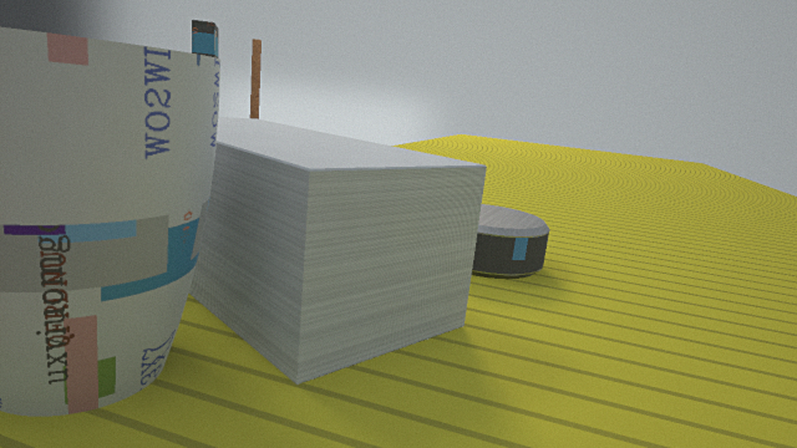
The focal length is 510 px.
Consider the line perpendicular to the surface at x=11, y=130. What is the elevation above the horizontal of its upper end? 3 deg
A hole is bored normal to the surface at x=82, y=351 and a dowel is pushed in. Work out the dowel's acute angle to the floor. 15 deg
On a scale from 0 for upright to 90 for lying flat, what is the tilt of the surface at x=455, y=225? 0 deg
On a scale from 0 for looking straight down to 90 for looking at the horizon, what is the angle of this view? 76 deg
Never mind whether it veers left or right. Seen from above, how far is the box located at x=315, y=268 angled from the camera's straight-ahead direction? 44 deg
